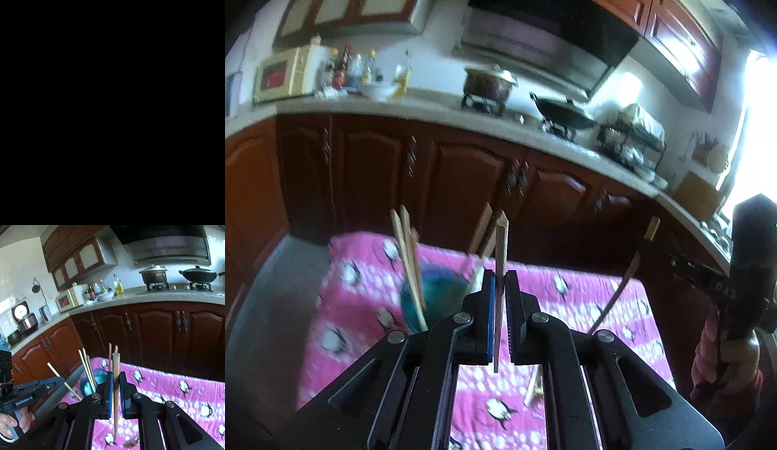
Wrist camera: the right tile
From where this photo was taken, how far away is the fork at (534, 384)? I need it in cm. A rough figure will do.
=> 30 cm.
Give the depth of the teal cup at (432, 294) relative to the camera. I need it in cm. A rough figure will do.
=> 30 cm.
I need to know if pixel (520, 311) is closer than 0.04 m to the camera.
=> Nope.
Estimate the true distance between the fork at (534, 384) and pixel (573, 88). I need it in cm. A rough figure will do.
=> 142 cm.
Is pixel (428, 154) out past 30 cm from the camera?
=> Yep.
